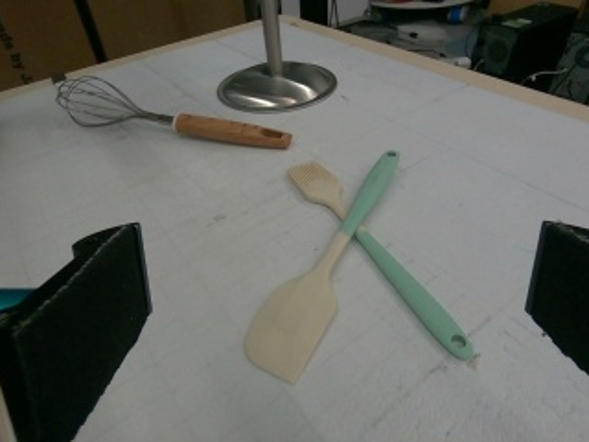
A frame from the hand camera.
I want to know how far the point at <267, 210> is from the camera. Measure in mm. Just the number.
315

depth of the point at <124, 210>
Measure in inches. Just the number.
13

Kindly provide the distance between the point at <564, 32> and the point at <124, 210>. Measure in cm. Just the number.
182

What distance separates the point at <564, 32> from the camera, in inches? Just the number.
60

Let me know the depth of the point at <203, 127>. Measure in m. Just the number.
0.39

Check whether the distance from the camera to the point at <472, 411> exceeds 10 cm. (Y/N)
Y

